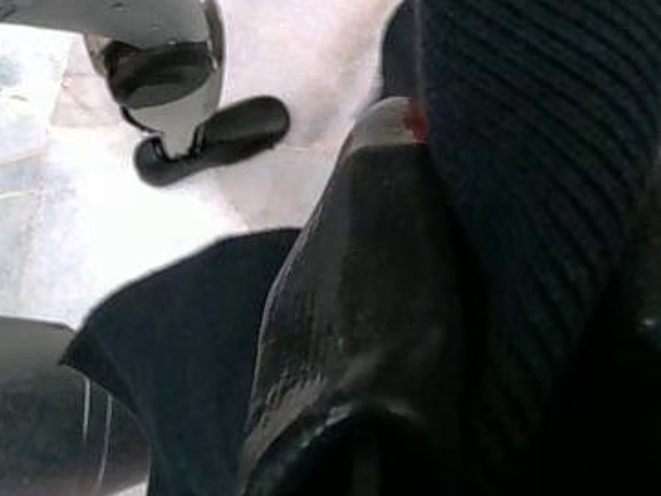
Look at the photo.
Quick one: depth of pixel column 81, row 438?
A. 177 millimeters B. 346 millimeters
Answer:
B
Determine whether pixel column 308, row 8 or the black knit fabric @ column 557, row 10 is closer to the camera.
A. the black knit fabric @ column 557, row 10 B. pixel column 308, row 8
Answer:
A
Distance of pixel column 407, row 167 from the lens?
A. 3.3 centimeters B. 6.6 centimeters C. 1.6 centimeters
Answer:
B
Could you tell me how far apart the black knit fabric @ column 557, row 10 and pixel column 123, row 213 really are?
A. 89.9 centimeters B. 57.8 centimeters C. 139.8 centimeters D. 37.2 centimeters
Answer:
A
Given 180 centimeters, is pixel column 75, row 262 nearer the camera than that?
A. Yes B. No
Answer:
A
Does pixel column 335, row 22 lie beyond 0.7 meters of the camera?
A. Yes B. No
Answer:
A
